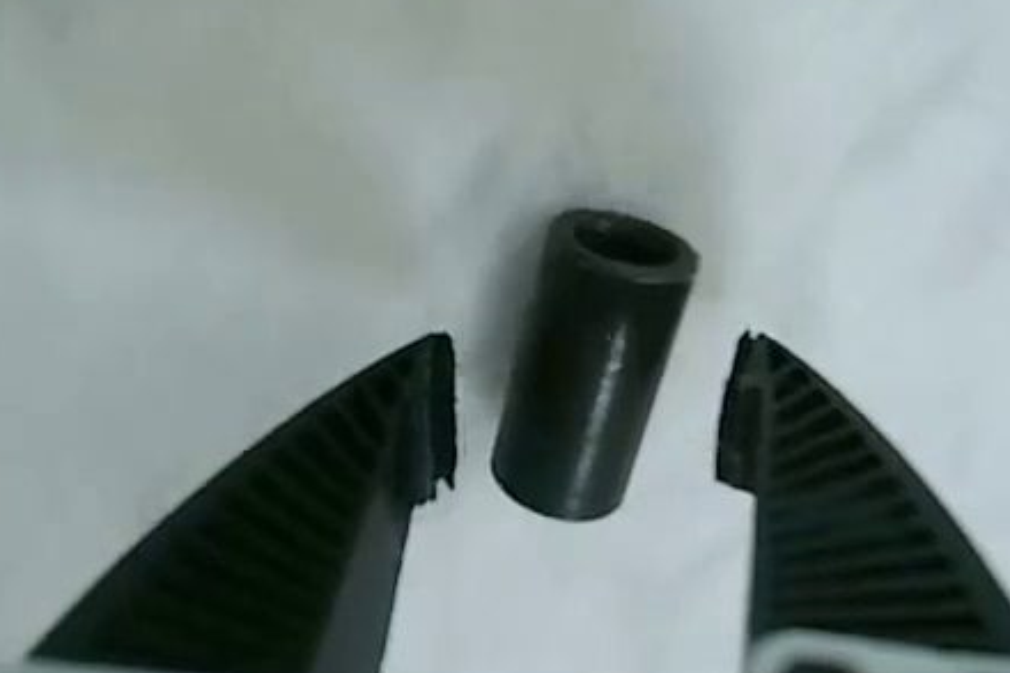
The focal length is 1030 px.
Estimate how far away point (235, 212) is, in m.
0.143
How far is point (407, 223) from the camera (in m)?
0.143
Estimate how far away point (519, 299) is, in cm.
14.9
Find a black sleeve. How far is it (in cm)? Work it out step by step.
Location: (593, 364)
Edges: (552, 518), (629, 217)
Size in pixels = √((629 − 552)² + (518 − 217)²) = 311 px
Real size ≈ 4.1 cm
Depth = focal length × real size / size in pixels = 1030 × 4.1 / 311 = 13.6 cm
